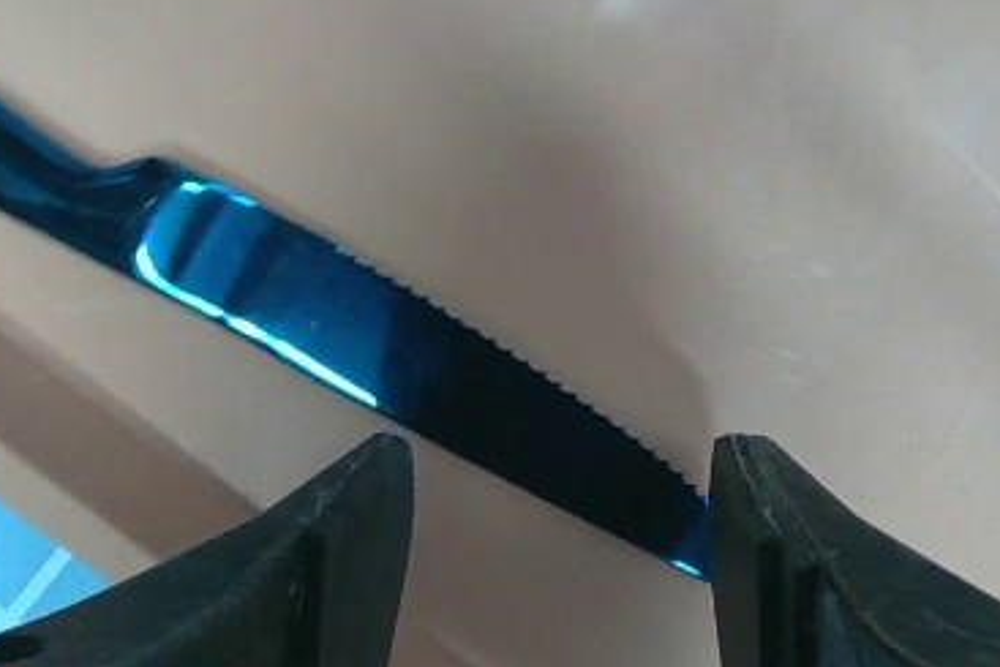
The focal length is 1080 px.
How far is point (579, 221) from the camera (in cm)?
16.6
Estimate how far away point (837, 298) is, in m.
0.169
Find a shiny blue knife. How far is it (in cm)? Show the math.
Pixel: (170, 227)
Endpoints: (199, 311), (256, 202)
Size in the image = sqrt((256 - 199)^2 + (311 - 202)^2) = 123 px
True size: about 1.9 cm
Distance from the camera = focal length * true size / size in the image = 1080 * 1.9 / 123 = 16.7 cm
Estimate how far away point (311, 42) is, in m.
0.160
